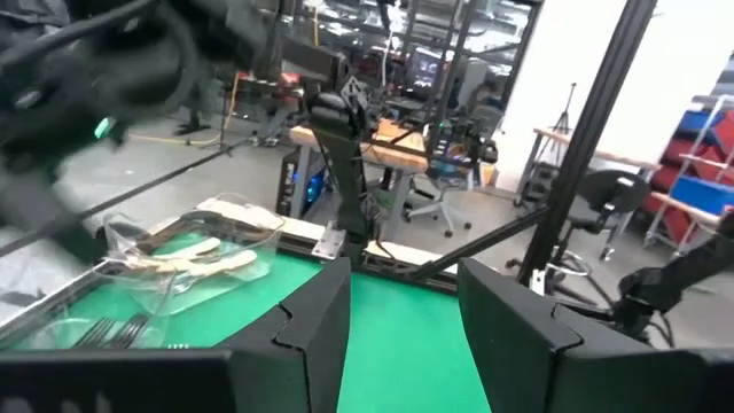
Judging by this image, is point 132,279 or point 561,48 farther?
point 561,48

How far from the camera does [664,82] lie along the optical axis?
371.3 centimetres

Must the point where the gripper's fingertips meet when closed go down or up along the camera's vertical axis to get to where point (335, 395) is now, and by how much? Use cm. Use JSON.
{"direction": "down", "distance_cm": 2.3}

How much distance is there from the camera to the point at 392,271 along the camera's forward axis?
782 millimetres

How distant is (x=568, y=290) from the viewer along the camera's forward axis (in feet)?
8.567

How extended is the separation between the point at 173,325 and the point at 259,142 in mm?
4109

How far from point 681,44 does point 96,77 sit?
4.936 meters

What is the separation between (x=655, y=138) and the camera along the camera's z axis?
3.853 metres

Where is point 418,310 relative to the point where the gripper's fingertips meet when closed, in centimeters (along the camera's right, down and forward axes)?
(7.9, 16.9, 58.9)

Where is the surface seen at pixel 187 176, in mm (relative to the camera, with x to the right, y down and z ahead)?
(-1539, -286, 3107)

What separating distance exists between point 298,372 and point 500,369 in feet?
0.151

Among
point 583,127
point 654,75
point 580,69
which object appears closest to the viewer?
point 583,127

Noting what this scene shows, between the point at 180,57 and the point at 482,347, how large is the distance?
0.247 m

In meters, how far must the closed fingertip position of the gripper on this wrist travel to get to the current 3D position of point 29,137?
0.217

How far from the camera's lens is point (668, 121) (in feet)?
12.471

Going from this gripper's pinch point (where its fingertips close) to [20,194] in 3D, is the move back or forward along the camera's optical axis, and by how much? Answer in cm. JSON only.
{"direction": "forward", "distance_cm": 6.6}

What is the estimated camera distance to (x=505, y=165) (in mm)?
4713

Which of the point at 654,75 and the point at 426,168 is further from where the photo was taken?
the point at 654,75

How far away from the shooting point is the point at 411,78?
3.206 meters

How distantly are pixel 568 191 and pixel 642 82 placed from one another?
408.6 centimetres

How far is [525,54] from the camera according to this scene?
4.344 meters

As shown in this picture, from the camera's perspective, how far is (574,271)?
2661 millimetres

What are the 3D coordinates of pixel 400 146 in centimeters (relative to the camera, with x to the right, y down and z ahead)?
(17.7, -37.6, 219.5)

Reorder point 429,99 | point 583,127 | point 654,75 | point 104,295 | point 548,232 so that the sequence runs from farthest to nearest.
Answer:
point 654,75 → point 429,99 → point 548,232 → point 583,127 → point 104,295

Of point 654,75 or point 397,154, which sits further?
point 654,75

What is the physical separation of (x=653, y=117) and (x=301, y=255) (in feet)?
14.532

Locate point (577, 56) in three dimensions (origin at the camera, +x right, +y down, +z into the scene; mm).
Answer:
(2357, -1748, 4200)
